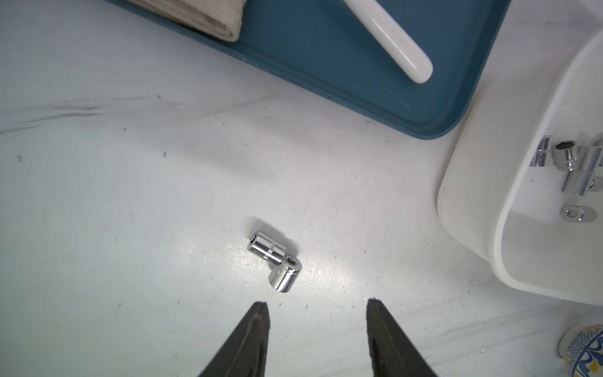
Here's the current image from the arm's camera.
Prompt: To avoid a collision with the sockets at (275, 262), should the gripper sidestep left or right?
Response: Right.

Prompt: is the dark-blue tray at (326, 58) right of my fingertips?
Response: Yes.

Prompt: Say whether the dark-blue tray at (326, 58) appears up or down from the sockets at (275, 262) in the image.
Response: Up.

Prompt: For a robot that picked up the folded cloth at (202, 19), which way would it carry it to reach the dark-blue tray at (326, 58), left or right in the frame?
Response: Right.

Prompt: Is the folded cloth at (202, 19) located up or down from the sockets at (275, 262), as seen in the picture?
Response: Up.

